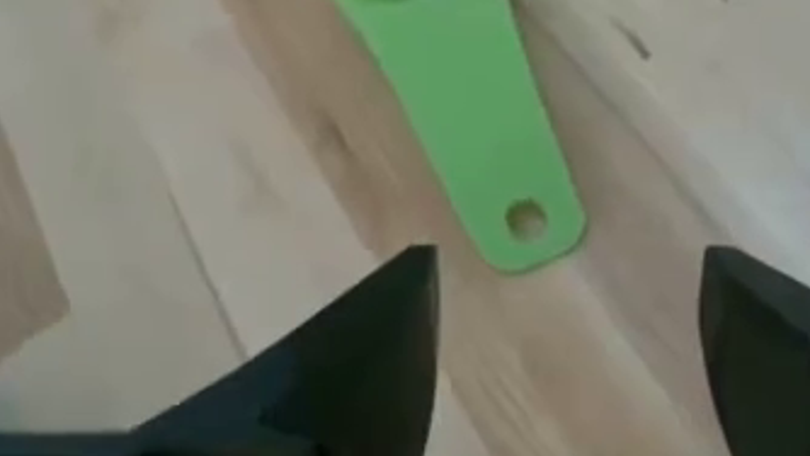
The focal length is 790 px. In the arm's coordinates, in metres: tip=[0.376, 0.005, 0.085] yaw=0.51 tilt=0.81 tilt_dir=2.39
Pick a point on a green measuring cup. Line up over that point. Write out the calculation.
Green measuring cup: pixel (437, 47)
Spot straight below the gripper: (658, 368)
Gap right in the image: about -0.049 m
Gap up in the image: about 0.082 m
Image right, in the arm's axes = (cos(yaw), sin(yaw)) = (cos(0.51), sin(0.51)) = (0.873, 0.488)
Image up, in the arm's axes = (-sin(yaw), cos(yaw)) = (-0.488, 0.873)
Move = gap right * image right + gap up * image up = -0.049 * (0.873, 0.488) + 0.082 * (-0.488, 0.873) = (-0.083, 0.048) m
Target = tip + move = (0.376, 0.005) + (-0.083, 0.048) = (0.293, 0.053) m
Distance to move = sqrt((-0.083)^2 + 0.048^2) = 0.096 m
Lined up before moving (within 0.02 m)? 0.096 >= 0.02, so no
